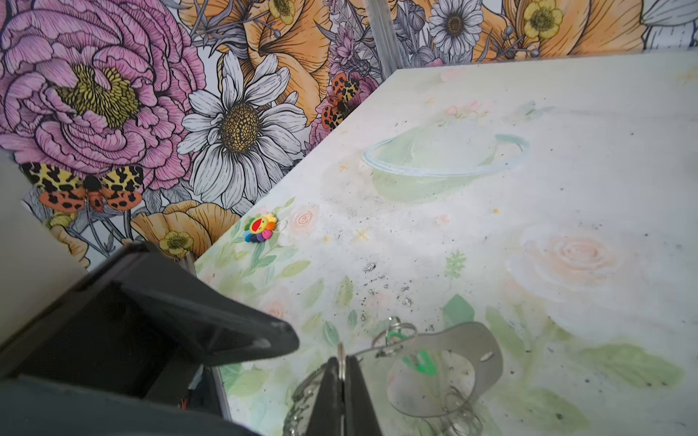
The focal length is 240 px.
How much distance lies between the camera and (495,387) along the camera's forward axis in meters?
0.206

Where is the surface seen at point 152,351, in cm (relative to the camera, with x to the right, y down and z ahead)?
(-9.6, 6.0, 11.4)

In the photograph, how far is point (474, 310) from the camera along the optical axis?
0.250m

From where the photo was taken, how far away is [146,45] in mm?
441

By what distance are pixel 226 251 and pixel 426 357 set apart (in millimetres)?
442

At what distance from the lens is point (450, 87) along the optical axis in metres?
0.530

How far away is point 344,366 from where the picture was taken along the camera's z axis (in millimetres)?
88

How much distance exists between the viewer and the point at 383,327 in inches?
10.88

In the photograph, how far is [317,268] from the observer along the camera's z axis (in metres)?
0.376

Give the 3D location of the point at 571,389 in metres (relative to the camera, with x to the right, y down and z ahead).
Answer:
(0.172, 0.124, 0.188)

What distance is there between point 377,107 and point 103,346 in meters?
0.629

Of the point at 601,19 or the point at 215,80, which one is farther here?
the point at 215,80

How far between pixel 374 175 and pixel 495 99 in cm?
24.2

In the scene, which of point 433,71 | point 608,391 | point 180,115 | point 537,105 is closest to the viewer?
point 608,391

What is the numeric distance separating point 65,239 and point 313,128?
56.9cm

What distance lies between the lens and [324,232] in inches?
16.50

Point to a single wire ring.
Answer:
(341, 359)

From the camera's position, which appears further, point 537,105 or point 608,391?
point 537,105
